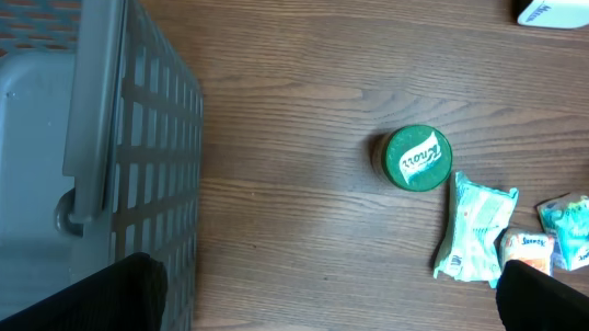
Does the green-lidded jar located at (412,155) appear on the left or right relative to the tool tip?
Right

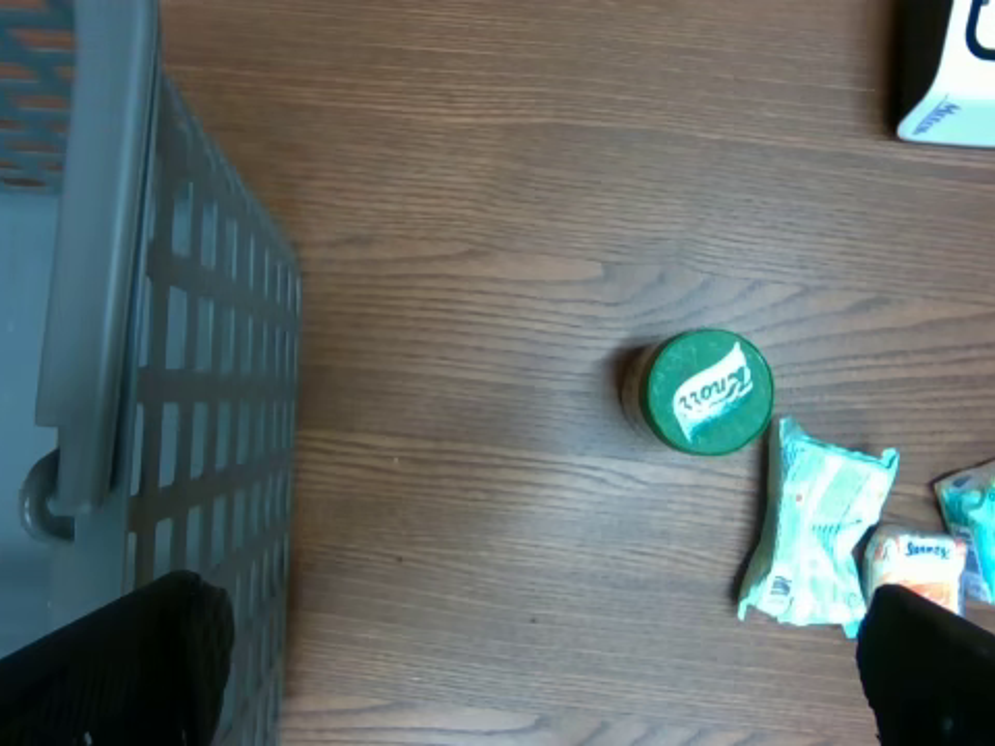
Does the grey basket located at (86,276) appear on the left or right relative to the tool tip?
Left

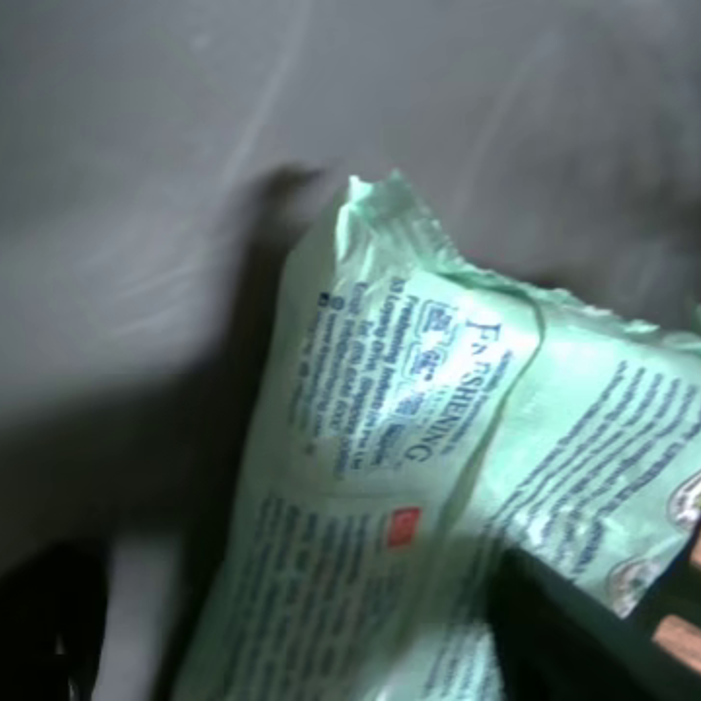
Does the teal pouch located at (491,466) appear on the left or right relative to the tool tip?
Right

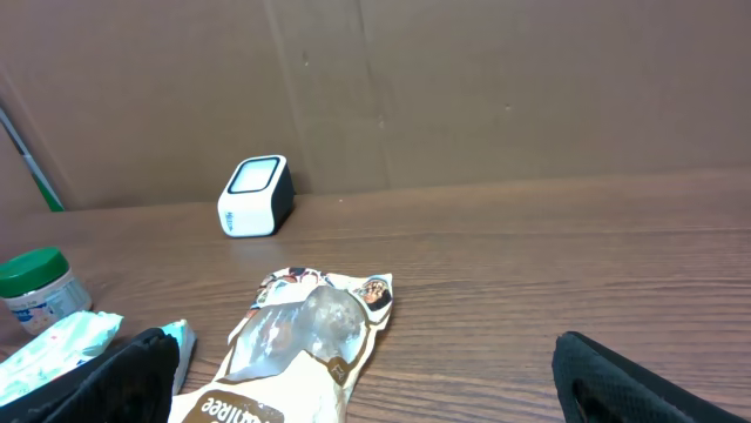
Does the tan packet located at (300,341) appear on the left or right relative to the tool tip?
Left

